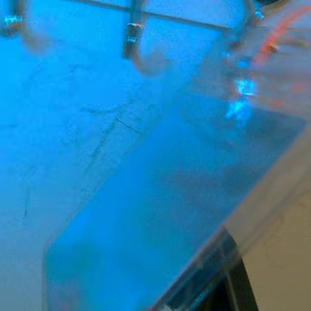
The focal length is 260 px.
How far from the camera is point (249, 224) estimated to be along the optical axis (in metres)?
0.121

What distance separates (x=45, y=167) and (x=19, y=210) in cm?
2.9

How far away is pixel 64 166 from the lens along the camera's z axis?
0.449 feet

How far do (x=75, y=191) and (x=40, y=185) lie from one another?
0.062ft

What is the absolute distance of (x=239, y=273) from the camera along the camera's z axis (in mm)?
73

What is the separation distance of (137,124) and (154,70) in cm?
2.8

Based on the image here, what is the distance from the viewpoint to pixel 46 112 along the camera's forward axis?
0.126 m

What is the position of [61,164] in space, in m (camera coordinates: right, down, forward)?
(-0.050, 0.005, 0.136)

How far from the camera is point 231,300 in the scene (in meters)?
0.070

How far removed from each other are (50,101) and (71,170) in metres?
0.037

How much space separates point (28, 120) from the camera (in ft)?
0.415

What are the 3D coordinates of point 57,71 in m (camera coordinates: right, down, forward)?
(-0.046, -0.039, 0.120)

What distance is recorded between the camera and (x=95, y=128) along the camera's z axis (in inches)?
5.20

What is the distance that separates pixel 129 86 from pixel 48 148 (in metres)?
0.053

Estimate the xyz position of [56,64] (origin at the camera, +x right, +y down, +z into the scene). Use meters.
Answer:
(-0.046, -0.042, 0.118)

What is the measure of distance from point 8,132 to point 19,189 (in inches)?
1.26

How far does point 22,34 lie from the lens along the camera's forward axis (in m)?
0.108

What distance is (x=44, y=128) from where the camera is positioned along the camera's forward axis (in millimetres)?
129
